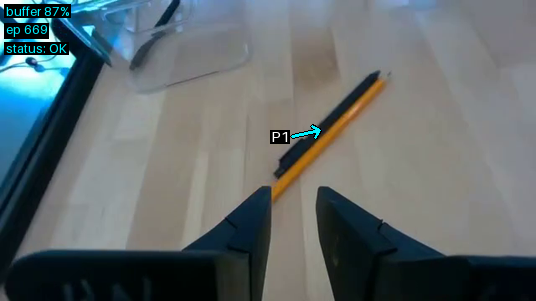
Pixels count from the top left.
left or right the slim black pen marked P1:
right
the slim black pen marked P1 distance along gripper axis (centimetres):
13.3
